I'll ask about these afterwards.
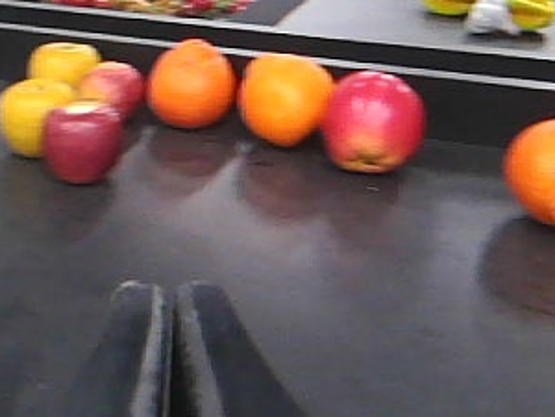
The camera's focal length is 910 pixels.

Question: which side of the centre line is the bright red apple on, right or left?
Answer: right

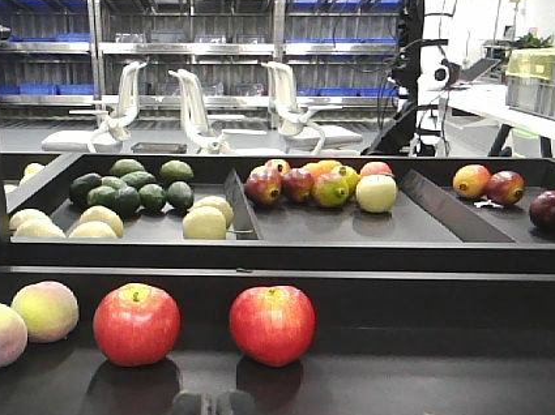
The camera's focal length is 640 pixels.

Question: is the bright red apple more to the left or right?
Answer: right

